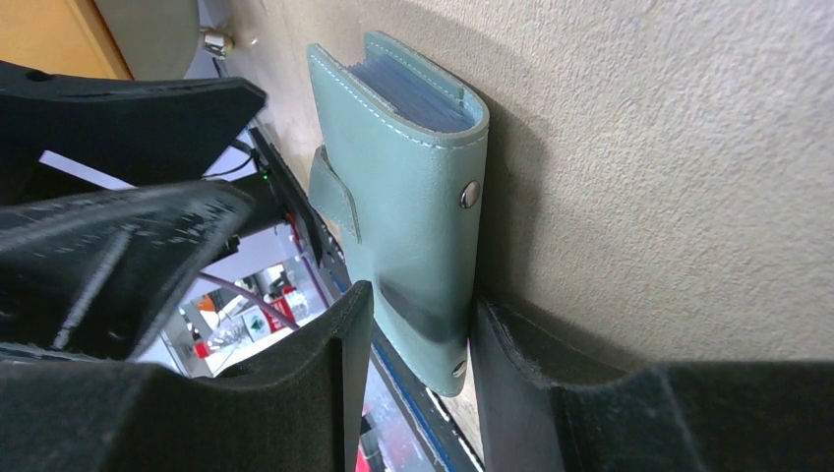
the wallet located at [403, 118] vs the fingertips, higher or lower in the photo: higher
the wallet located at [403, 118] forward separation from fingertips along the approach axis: 0.5 cm
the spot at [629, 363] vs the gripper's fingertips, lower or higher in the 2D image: lower
